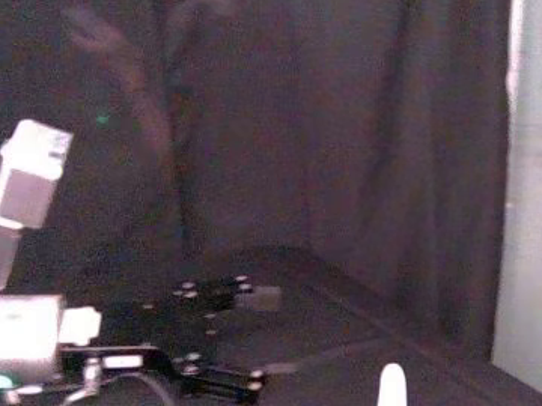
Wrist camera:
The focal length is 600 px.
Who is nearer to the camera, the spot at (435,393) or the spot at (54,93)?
The spot at (435,393)
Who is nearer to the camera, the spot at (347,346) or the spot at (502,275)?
The spot at (347,346)
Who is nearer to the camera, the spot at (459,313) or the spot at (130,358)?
The spot at (130,358)
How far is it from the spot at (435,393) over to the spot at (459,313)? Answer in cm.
44.0 cm
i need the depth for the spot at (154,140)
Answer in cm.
83.8 cm
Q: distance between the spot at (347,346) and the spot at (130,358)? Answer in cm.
28.6 cm
